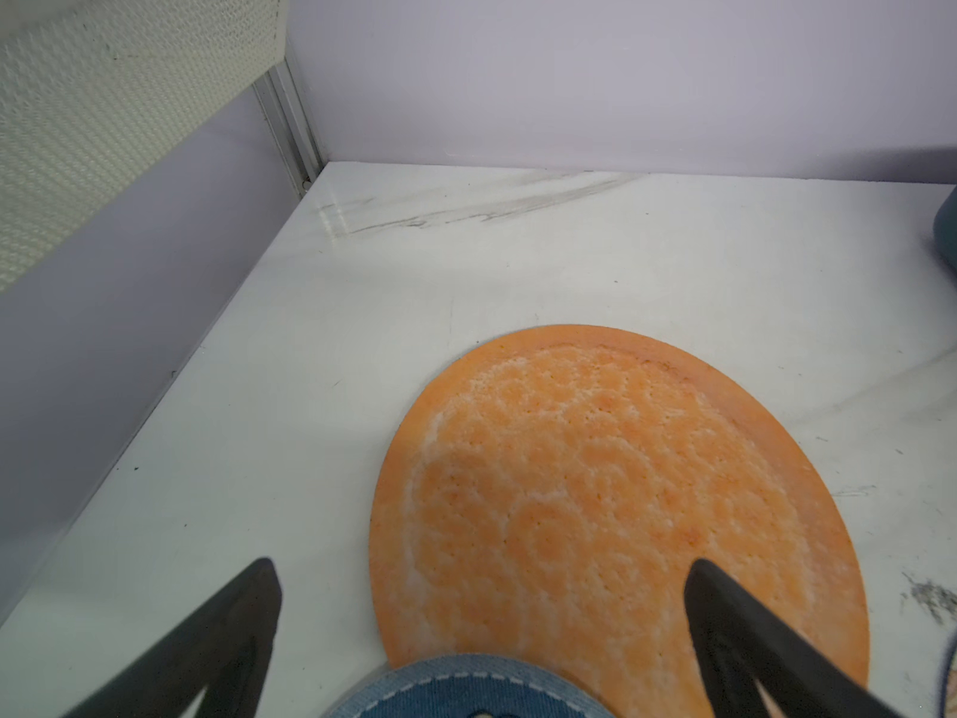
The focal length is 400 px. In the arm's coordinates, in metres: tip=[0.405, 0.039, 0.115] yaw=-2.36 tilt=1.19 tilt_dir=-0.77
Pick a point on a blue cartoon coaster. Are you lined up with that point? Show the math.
Blue cartoon coaster: pixel (471, 684)
Where the gripper would land if it went straight down: (502, 642)
Gap right in the image: about -0.012 m
Gap up in the image: about -0.012 m
Image right, in the arm's axes = (cos(yaw), sin(yaw)) = (cos(-2.36), sin(-2.36)) = (-0.710, -0.704)
Image up, in the arm's axes = (-sin(yaw), cos(yaw)) = (0.704, -0.710)
Move = gap right * image right + gap up * image up = -0.012 * (-0.710, -0.704) + (-0.012) * (0.704, -0.710) = (0.000, 0.017) m
New position = tip + move = (0.405, 0.039) + (0.000, 0.017) = (0.405, 0.056) m
Distance to move = sqrt(0.000^2 + 0.017^2) = 0.017 m
Lined up (within 0.02 m)? 0.017 < 0.02, so yes
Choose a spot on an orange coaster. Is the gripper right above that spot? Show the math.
Orange coaster: pixel (587, 462)
Where the gripper would land if it went straight down: (502, 642)
Gap right in the image: about 0.044 m
Gap up in the image: about 0.071 m
Image right, in the arm's axes = (cos(yaw), sin(yaw)) = (cos(-2.36), sin(-2.36)) = (-0.710, -0.704)
Image up, in the arm's axes = (-sin(yaw), cos(yaw)) = (0.704, -0.710)
Move = gap right * image right + gap up * image up = 0.044 * (-0.710, -0.704) + 0.071 * (0.704, -0.710) = (0.019, -0.081) m
New position = tip + move = (0.405, 0.039) + (0.019, -0.081) = (0.424, -0.042) m
Distance to move = sqrt(0.019^2 + (-0.081)^2) = 0.083 m
Lined up (within 0.02 m)? 0.083 >= 0.02, so no
